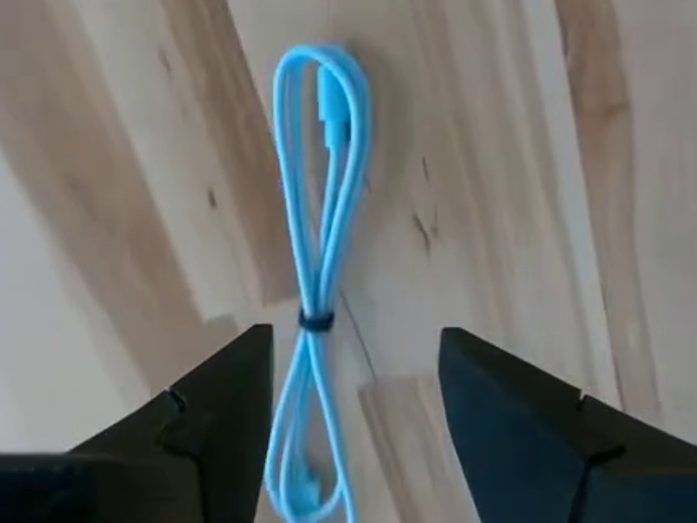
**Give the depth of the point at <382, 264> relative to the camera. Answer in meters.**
Somewhere near 0.175 meters.

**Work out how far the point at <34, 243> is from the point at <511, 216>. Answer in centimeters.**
Straight line: 16.1 centimeters.

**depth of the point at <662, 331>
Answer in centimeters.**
Maybe 18.2 centimeters.

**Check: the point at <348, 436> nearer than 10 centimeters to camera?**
no

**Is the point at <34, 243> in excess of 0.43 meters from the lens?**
no

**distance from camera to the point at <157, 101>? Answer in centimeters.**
About 16.0 centimeters from the camera.

